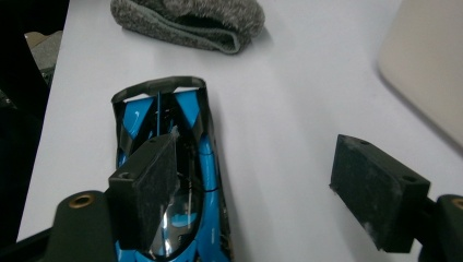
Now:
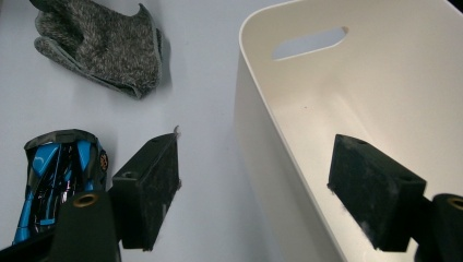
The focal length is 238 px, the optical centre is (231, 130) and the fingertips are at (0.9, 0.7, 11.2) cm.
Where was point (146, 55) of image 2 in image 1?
out of view
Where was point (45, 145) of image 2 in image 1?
[135, 100]
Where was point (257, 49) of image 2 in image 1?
out of view
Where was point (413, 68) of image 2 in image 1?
out of view
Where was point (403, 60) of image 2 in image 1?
out of view
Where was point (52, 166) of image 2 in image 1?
[149, 123]
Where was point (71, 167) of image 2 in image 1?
[174, 122]
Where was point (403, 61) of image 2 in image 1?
out of view
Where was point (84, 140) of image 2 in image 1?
[186, 89]
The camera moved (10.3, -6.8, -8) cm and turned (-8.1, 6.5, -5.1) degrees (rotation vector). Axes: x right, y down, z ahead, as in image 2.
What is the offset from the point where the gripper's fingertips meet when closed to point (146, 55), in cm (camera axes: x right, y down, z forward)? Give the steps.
Same point in image 1: out of view, so can't triangulate
Estimated depth ≈ 29.2 cm
Right of the camera = (x - centre x) * depth / focal length = (146 - 231) * 29.2 / 238 = -10.4 cm
Down from the camera = (y - centre y) * depth / focal length = (55 - 130) * 29.2 / 238 = -9.2 cm
From the fingertips = (right, down, depth) - fingertips = (-10.4, -9.2, 29.2) - (0.9, 0.7, 11.2) = (-11.3, -9.9, 18.0) cm
Between the fingers? no
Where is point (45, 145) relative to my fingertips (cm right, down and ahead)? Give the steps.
Same point in image 1: (135, 100)
Lens distortion: small
With the camera's turn undone = (135, 100) rotated by (8.1, -6.5, 5.1) degrees = (103, 52)
Parallax in y = 52 - 145 = -93 px
Pixels from centre = 52 - 130 = -78 px
Depth = (focal length * move down - pixels from centre * move ahead) / parallax = (238 * (-6.8) - (-78) * (-8)) / (-93) = (-1618.4 - 624) / (-93) = -2242.4 / (-93) = 24.1 cm
Right of the camera ≈ -19.0 cm
Down from the camera ≈ 1.5 cm
From the fingertips = (right, down, depth) - fingertips = (-19.0, 1.5, 24.1) - (0.9, 0.7, 11.2) = (-19.9, 0.8, 12.9) cm
Between the fingers? no
